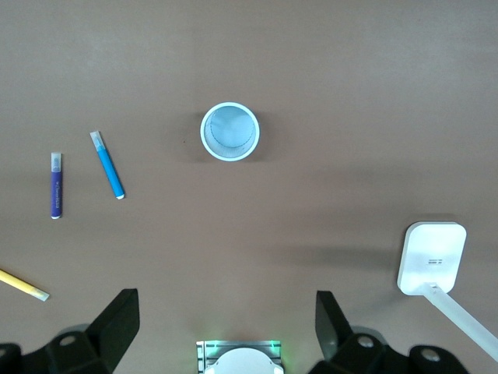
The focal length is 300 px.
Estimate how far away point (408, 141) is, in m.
0.567
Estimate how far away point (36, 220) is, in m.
0.599
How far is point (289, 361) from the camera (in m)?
0.713
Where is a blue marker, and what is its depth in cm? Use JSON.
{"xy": [103, 153], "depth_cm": 55.5}
